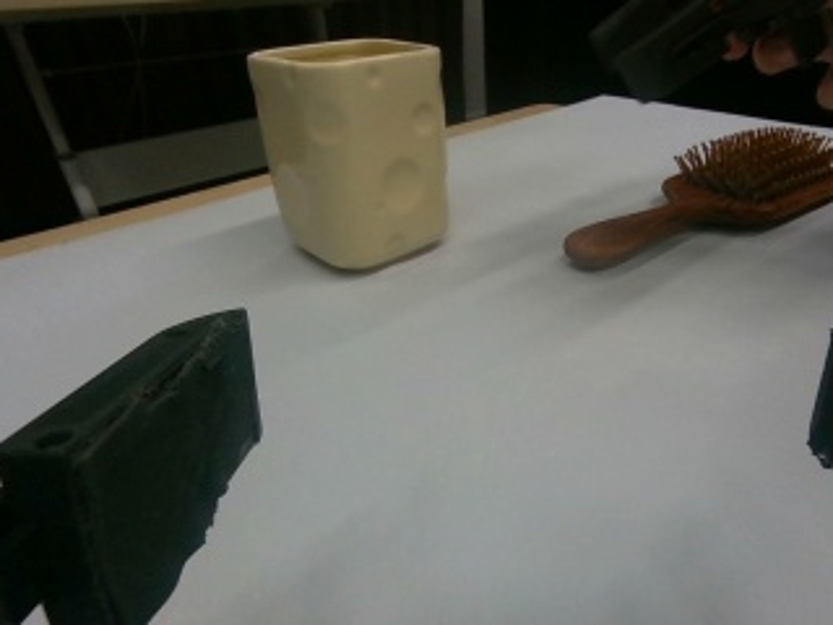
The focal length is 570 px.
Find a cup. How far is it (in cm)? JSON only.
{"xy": [355, 149], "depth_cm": 28.0}
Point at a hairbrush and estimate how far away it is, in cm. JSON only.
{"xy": [711, 196], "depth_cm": 36.8}
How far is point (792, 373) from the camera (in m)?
0.235
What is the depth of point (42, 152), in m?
1.412
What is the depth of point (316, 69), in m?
0.258
